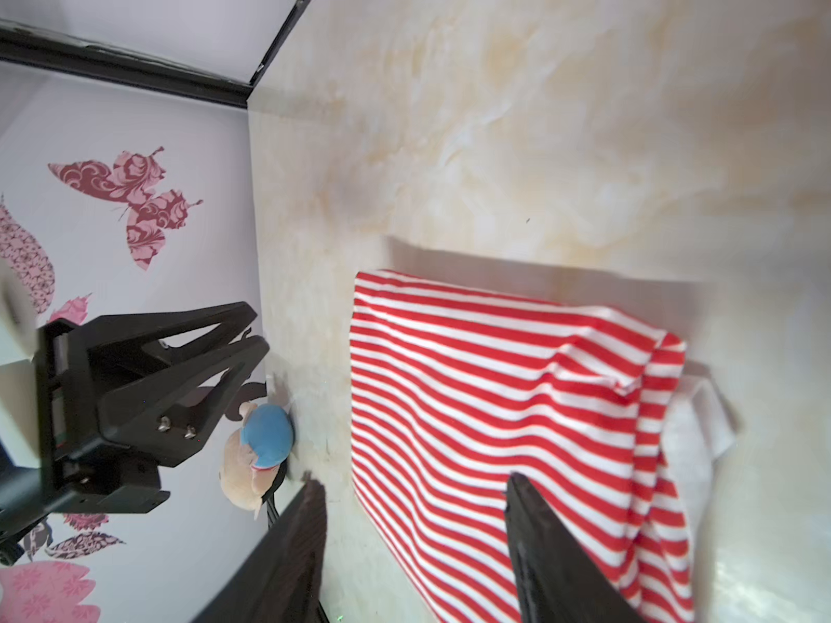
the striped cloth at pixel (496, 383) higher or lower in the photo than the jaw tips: higher
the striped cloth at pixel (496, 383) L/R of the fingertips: right
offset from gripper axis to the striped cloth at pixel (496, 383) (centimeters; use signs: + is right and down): (3.7, 2.2)
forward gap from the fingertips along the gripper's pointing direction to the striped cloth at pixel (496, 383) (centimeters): 7.4
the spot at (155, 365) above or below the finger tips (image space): above
